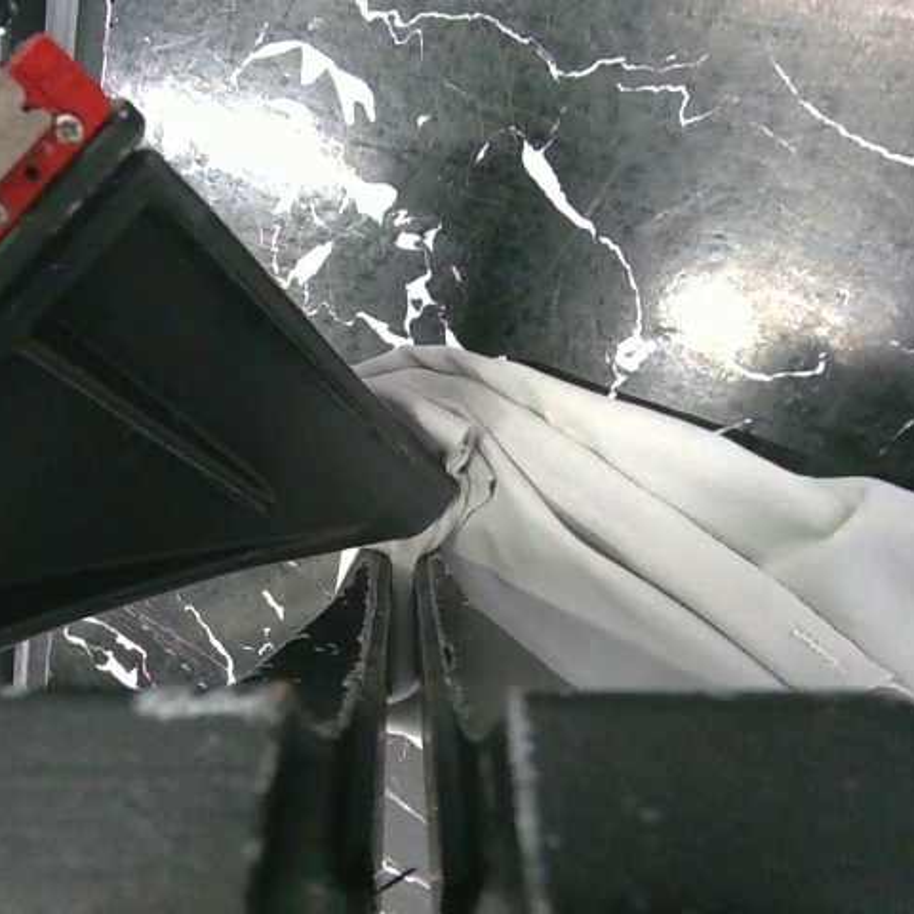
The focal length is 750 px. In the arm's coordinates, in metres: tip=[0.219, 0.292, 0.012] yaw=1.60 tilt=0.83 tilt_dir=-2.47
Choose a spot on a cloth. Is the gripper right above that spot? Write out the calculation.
Cloth: pixel (642, 551)
Where the gripper would land: (406, 562)
Error right in the picture ≈ 0.046 m
Error up in the picture ≈ 0.010 m
Picture right, in the arm's axes = (cos(yaw), sin(yaw)) = (cos(1.60), sin(1.60)) = (-0.029, 1.000)
Picture up, in the arm's axes = (-sin(yaw), cos(yaw)) = (-1.000, -0.029)
Move = error right × picture right + error up × picture up = 0.046 × (-0.029, 1.000) + 0.010 × (-1.000, -0.029) = (-0.011, 0.046) m
Goal = tip + move = (0.219, 0.292) + (-0.011, 0.046) = (0.208, 0.338) m
Length of the move = √((-0.011)² + 0.046²) = 0.047 m
Lined up (within 0.02 m)? 0.047 ≥ 0.02, so no
